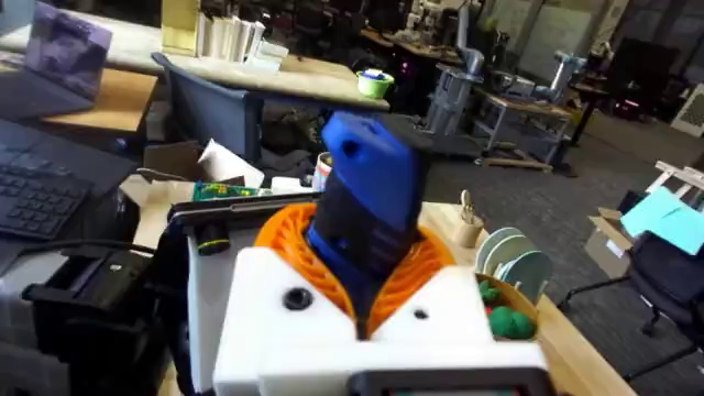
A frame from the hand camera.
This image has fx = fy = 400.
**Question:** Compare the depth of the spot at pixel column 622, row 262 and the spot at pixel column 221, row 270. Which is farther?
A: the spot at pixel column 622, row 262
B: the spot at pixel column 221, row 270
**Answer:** A

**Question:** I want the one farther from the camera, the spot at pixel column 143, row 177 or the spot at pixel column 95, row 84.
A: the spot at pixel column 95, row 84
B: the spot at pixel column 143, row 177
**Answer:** A

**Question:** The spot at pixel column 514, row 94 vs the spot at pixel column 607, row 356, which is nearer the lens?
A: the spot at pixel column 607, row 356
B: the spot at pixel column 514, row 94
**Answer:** A

